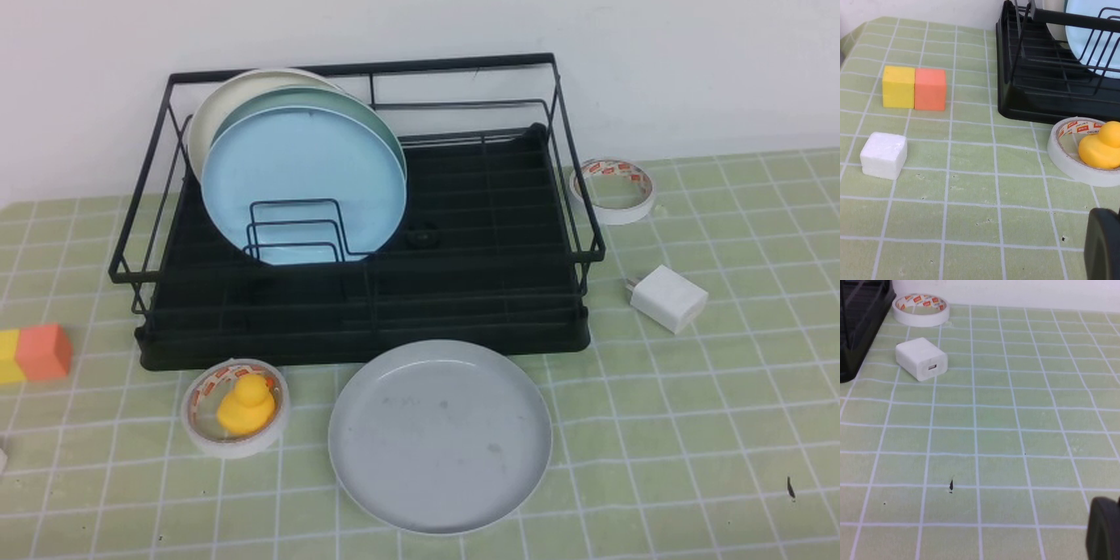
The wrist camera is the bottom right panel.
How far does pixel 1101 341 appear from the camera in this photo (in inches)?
22.85

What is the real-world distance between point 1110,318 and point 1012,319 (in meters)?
0.18

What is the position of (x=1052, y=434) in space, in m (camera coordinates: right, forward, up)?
(0.080, 0.393, -0.016)

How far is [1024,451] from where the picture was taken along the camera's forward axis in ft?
1.21

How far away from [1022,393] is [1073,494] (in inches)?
6.33

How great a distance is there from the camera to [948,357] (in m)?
0.51

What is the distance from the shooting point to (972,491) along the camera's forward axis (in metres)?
0.32

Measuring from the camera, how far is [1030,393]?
1.487ft

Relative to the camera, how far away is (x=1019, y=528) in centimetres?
29.7

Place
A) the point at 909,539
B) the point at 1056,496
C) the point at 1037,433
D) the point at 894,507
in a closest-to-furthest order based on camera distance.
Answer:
1. the point at 909,539
2. the point at 894,507
3. the point at 1056,496
4. the point at 1037,433

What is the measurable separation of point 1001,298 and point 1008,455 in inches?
15.69

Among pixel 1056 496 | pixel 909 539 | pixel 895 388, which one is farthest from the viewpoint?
pixel 895 388

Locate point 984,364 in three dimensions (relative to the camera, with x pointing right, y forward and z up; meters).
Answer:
(0.006, 0.501, 0.079)

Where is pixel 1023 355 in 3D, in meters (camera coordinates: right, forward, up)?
(0.065, 0.531, 0.097)

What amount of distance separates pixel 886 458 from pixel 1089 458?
0.20m

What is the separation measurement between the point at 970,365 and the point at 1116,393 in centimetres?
19.7

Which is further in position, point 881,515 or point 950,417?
point 950,417

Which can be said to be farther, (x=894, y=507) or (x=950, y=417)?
(x=950, y=417)

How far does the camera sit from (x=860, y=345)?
47.1cm

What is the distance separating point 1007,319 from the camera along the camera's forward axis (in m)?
0.62

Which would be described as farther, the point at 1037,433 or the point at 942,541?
the point at 1037,433

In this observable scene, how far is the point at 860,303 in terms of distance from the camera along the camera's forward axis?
57.0 centimetres

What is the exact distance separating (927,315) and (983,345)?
0.354 feet
